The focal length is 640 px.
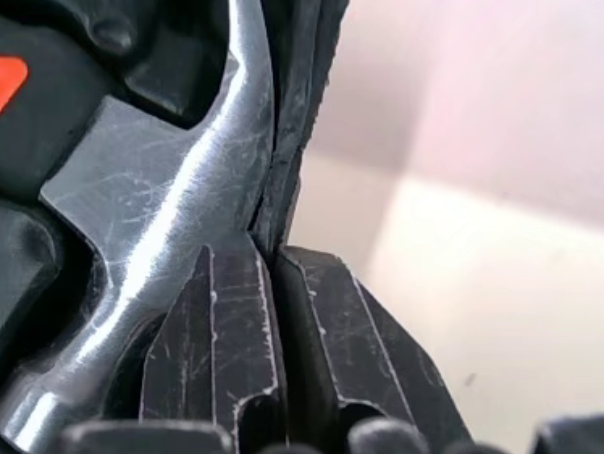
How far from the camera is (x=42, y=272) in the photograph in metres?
0.102

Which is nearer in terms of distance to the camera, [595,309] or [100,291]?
[100,291]

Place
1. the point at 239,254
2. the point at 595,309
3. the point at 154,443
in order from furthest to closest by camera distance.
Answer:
the point at 595,309 > the point at 239,254 > the point at 154,443

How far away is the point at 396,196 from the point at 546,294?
4.4cm

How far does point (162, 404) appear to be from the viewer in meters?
0.066

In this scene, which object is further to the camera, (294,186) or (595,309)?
(595,309)

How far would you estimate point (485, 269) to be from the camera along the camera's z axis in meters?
0.169

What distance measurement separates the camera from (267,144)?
0.112 m

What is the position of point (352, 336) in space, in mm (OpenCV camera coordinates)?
(6, 13, 75)

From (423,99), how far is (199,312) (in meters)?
0.128

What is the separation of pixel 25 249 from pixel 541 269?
12.6cm

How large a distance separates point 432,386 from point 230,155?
55 mm

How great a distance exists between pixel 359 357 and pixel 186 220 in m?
0.048

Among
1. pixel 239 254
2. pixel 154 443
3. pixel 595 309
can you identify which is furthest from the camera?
pixel 595 309

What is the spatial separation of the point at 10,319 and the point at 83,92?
0.135 feet

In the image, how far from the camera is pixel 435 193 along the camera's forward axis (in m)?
0.175

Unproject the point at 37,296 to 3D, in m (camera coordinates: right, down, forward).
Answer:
(-0.044, 0.011, 0.101)

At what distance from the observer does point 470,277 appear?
168mm

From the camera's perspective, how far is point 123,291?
106 mm

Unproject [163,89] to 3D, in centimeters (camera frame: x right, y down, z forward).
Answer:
(-2.6, -2.6, 11.8)

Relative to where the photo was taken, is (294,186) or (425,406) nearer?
(425,406)

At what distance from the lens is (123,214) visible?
0.351 ft

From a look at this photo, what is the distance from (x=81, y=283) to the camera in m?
0.109
